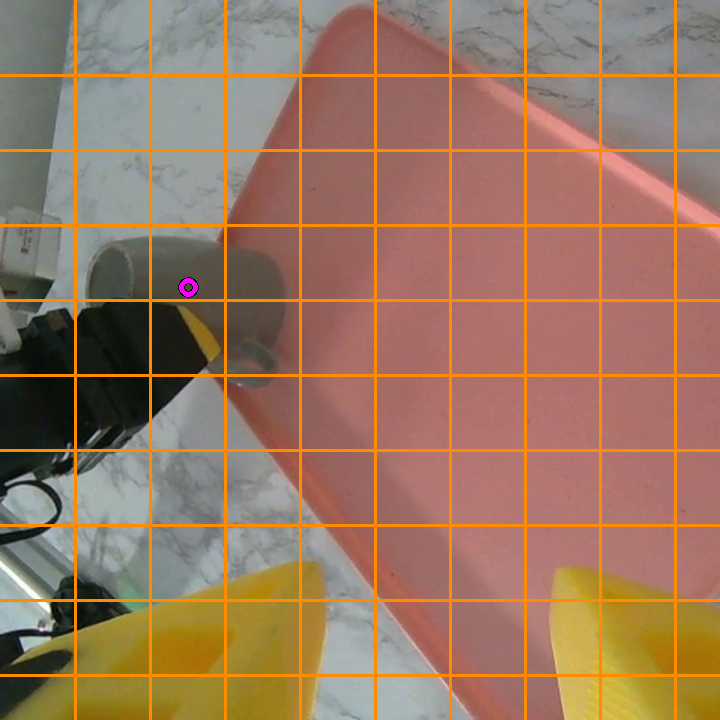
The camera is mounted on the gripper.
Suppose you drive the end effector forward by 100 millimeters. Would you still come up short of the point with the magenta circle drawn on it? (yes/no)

yes

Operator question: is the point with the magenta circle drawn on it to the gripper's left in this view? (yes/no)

yes

